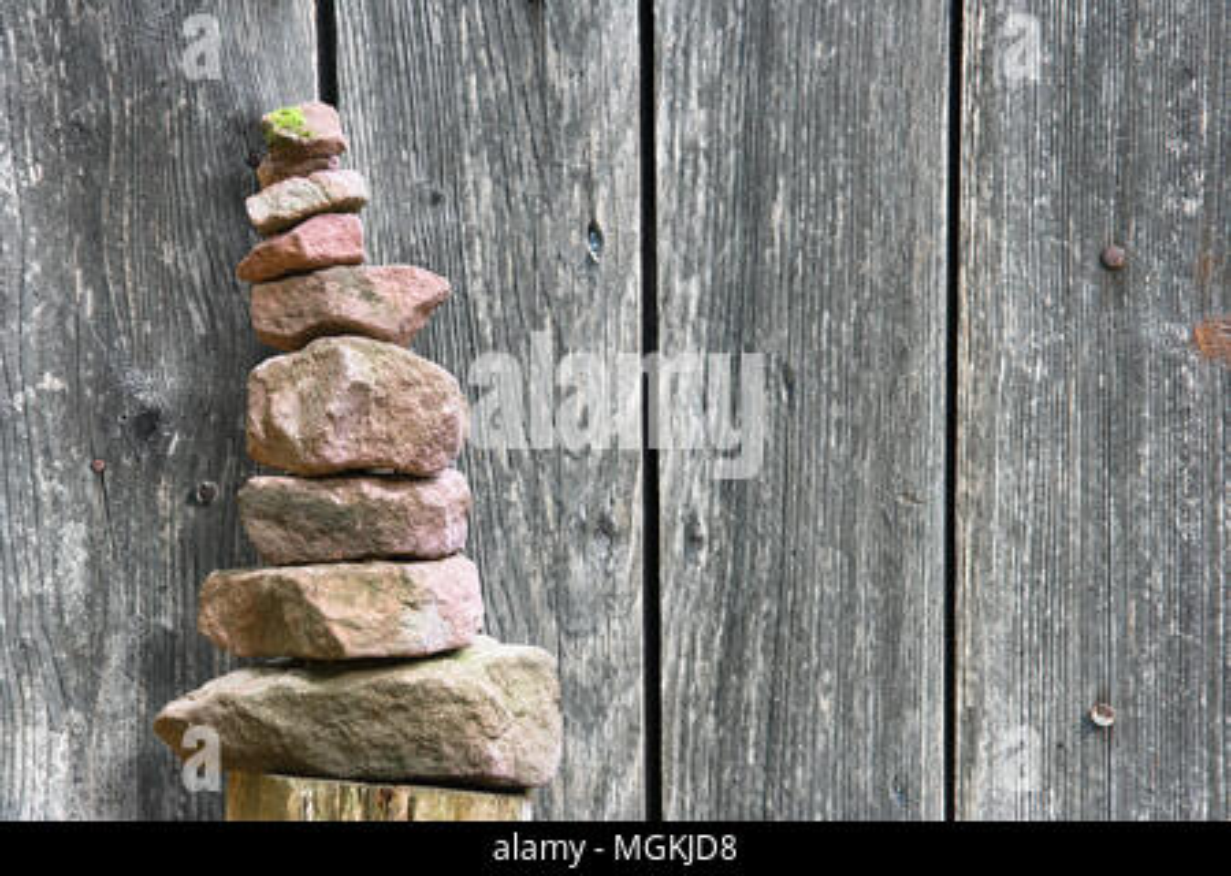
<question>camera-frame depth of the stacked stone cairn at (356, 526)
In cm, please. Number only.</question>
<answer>92.0</answer>
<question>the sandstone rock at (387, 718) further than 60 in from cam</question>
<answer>no</answer>
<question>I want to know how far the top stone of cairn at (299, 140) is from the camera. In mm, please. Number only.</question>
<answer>941</answer>
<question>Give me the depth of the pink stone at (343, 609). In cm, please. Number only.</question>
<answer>90.6</answer>
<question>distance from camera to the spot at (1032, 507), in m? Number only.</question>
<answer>1.033</answer>
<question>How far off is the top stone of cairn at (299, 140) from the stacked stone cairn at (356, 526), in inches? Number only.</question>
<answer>8.4</answer>
